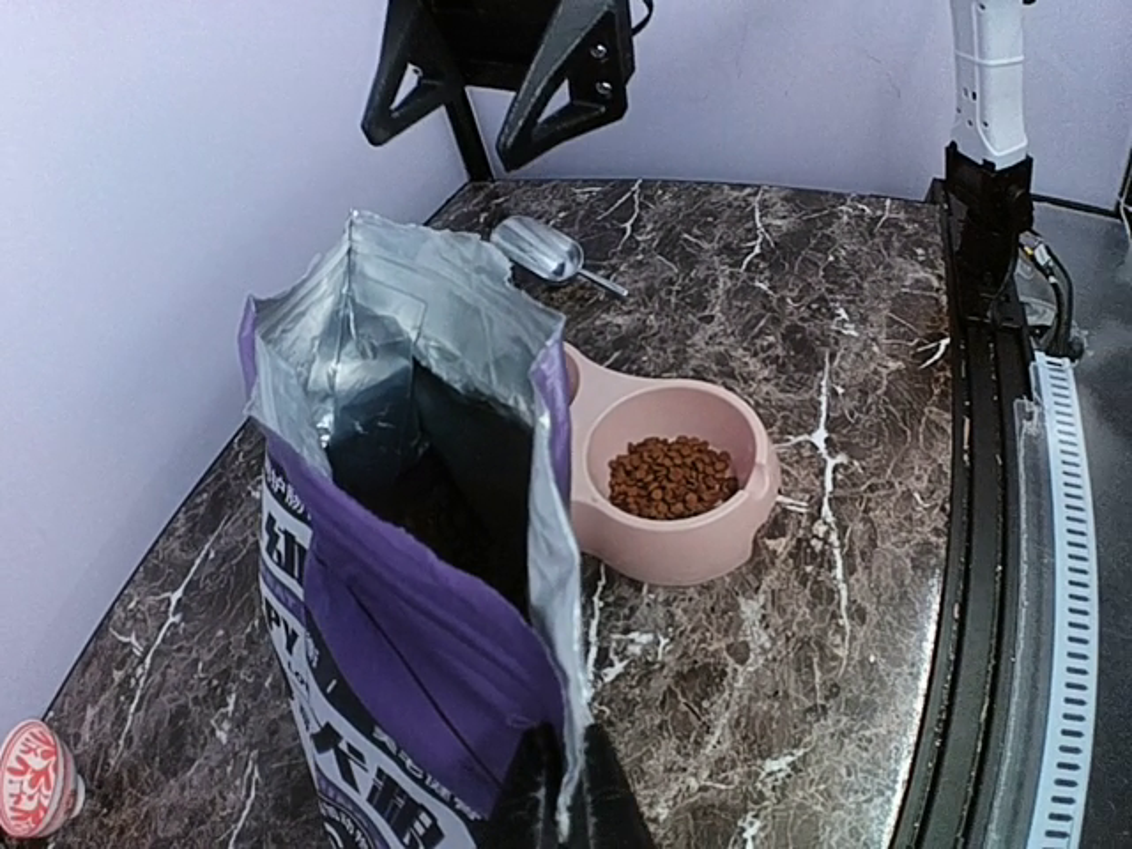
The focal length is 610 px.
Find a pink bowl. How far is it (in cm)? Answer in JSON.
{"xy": [619, 411], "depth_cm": 46.4}
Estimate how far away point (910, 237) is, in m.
0.59
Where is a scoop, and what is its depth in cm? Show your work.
Location: (527, 243)
Edge pixels: (548, 282), (572, 241)
Span in the image = √((572 - 548)² + (282 - 241)²) = 48 px
Real span ≈ 5.4 cm
Depth = focal length × real span / span in the image = 610 × 5.4 / 48 = 68.6 cm
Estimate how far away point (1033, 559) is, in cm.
33.1
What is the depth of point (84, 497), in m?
0.50
